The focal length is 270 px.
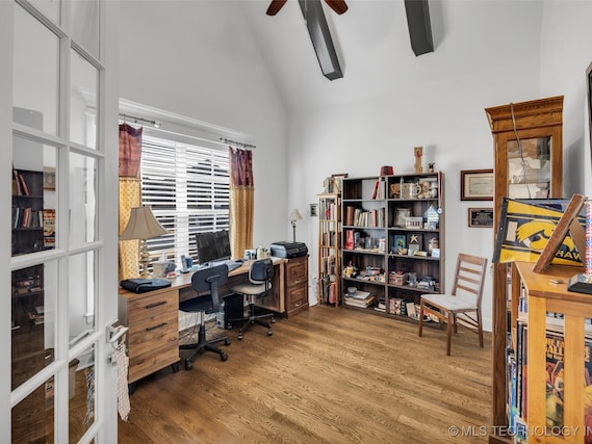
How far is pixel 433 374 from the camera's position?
2.23 m

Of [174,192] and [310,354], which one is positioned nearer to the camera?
[310,354]

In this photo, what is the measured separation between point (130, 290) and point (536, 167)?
2.94 m

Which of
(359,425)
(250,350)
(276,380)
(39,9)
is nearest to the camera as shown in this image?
(39,9)

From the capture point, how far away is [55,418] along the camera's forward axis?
77 centimetres

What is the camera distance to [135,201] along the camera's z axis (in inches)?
106

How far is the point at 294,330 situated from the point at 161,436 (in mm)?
1667

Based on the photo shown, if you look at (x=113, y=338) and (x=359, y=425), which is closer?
(x=113, y=338)

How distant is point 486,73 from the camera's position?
2.99 metres

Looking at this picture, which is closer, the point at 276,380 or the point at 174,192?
the point at 276,380

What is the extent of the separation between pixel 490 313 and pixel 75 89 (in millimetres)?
3877

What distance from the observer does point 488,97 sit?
2.98 meters

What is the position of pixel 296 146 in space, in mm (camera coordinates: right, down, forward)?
(12, -1270, 4550)

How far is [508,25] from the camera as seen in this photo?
267 cm

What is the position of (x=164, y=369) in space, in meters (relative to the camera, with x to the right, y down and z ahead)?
(-1.15, 1.31, 2.45)

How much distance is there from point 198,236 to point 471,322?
124 inches

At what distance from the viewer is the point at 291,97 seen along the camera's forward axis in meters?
4.40

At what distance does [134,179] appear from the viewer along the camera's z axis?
269 centimetres

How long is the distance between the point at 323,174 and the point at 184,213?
2.10m

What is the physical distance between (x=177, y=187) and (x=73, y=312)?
263cm

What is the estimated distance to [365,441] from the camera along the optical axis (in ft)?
5.28

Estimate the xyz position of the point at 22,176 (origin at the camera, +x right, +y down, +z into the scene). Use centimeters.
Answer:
(-64, -11, 67)

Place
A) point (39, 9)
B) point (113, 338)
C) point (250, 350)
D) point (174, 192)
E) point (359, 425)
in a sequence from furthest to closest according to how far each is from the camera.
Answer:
point (174, 192)
point (250, 350)
point (359, 425)
point (113, 338)
point (39, 9)
